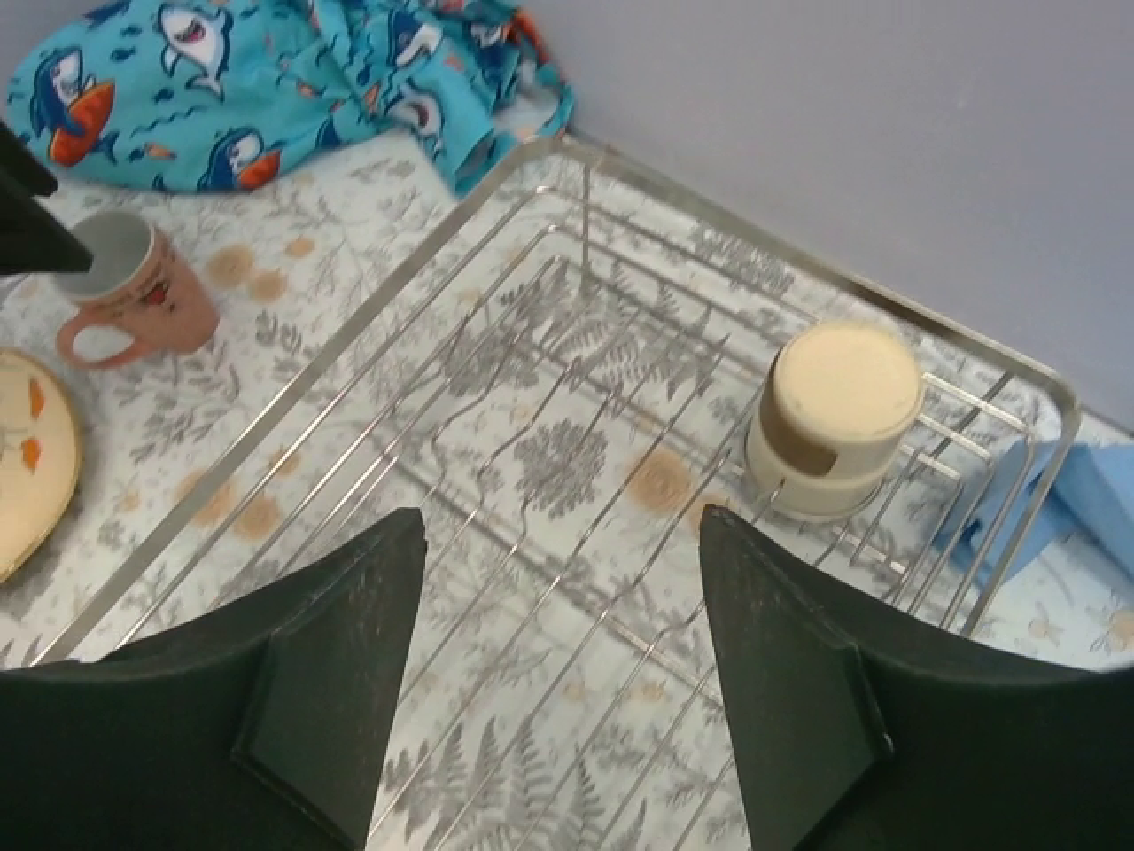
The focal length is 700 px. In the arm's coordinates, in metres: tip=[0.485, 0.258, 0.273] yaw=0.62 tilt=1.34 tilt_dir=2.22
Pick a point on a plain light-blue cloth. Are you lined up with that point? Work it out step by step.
Plain light-blue cloth: at (1088, 500)
Spot straight below the gripper: (613, 678)
Error right in the image ~ 0.239 m
Error up in the image ~ 0.074 m
Image right, in the arm's axes = (cos(yaw), sin(yaw)) = (cos(0.62), sin(0.62)) = (0.814, 0.581)
Image up, in the arm's axes = (-sin(yaw), cos(yaw)) = (-0.581, 0.814)
Move = error right * image right + error up * image up = 0.239 * (0.814, 0.581) + 0.074 * (-0.581, 0.814) = (0.152, 0.199) m
Goal = tip + move = (0.485, 0.258) + (0.152, 0.199) = (0.637, 0.457) m
Distance to move = sqrt(0.152**2 + 0.199**2) = 0.250 m
Lined up (within 0.02 m)? 0.250 >= 0.02, so no
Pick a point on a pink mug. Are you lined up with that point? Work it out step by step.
Pink mug: at (139, 288)
Spot straight below the gripper: (613, 678)
Error right in the image ~ -0.276 m
Error up in the image ~ 0.213 m
Image right, in the arm's axes = (cos(yaw), sin(yaw)) = (cos(0.62), sin(0.62)) = (0.814, 0.581)
Image up, in the arm's axes = (-sin(yaw), cos(yaw)) = (-0.581, 0.814)
Move = error right * image right + error up * image up = -0.276 * (0.814, 0.581) + 0.213 * (-0.581, 0.814) = (-0.348, 0.013) m
Goal = tip + move = (0.485, 0.258) + (-0.348, 0.013) = (0.137, 0.271) m
Distance to move = sqrt((-0.348)**2 + 0.013**2) = 0.348 m
Lined up (within 0.02 m)? 0.348 >= 0.02, so no
